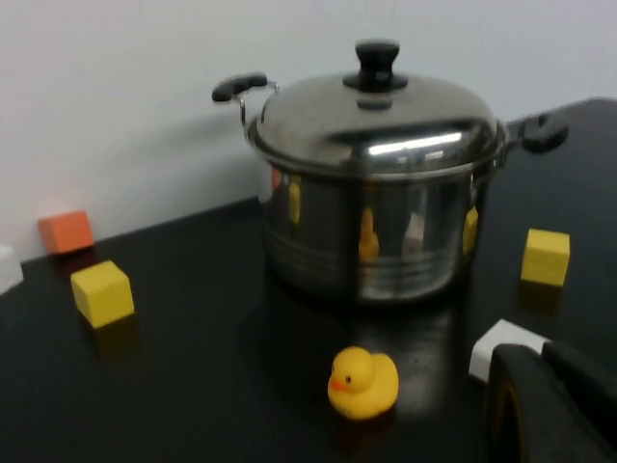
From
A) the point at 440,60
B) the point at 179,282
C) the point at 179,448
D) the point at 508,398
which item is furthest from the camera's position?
the point at 440,60

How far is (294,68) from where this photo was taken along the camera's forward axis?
0.674 meters

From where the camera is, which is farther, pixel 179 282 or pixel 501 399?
pixel 179 282

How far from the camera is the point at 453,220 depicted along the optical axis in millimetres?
475

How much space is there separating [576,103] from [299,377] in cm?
80.3

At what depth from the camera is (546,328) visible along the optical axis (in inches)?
18.73

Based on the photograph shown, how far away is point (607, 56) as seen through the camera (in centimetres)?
100.5

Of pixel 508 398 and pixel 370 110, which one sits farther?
pixel 370 110

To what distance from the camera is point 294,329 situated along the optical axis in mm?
484

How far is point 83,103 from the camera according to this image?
0.562m

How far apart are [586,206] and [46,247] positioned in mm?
587

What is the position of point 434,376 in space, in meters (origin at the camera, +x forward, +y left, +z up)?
(0.428, -0.095, -0.101)

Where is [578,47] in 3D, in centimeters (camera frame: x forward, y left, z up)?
(95.1, -44.4, 31.0)

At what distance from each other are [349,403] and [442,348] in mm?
105

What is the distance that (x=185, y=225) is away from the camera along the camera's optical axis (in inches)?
25.78

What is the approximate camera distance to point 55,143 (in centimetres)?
56.4

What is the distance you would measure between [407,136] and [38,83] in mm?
340

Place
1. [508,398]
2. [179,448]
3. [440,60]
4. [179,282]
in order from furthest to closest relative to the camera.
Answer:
[440,60] → [179,282] → [179,448] → [508,398]

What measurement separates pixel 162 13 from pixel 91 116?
12.1 cm

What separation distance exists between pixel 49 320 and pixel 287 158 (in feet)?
0.825

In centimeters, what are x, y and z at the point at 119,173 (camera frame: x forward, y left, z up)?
(61.1, 19.4, 6.9)

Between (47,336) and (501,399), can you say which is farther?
(47,336)

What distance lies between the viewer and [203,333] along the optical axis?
0.482m
